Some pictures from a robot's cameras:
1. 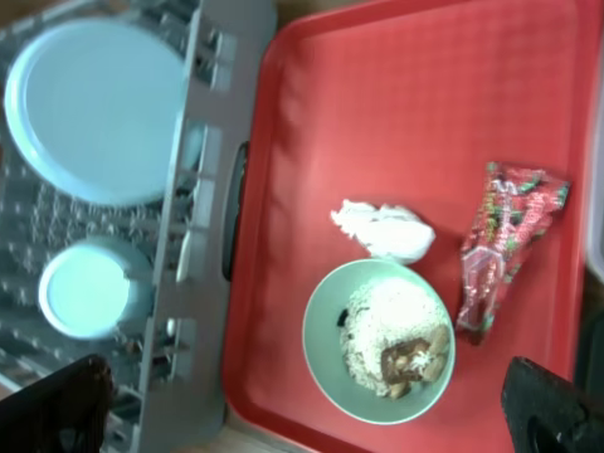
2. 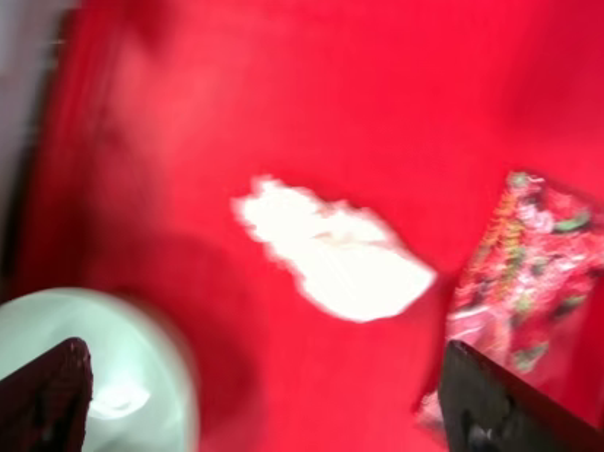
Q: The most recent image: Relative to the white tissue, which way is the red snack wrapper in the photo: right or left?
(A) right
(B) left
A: A
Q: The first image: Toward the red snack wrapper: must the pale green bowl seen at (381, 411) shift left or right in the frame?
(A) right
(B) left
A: A
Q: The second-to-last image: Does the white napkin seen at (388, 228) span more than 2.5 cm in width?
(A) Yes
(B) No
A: A
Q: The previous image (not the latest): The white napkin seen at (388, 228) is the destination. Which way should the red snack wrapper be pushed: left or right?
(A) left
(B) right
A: A
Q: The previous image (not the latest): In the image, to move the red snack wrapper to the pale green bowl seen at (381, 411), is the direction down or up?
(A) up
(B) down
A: B
